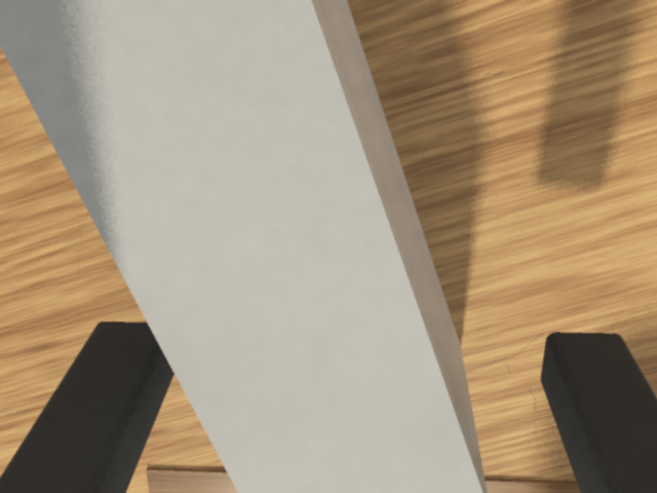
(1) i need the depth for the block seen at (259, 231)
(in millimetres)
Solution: It's roughly 99mm from the lens.
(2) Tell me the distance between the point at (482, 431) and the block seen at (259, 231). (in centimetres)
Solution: Around 9.5cm.
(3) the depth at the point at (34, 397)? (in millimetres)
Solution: Close to 173mm.
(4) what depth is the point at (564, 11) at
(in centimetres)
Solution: Maybe 13.0cm.
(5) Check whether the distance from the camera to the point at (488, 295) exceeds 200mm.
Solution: Nope
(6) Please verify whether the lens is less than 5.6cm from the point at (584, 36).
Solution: Nope
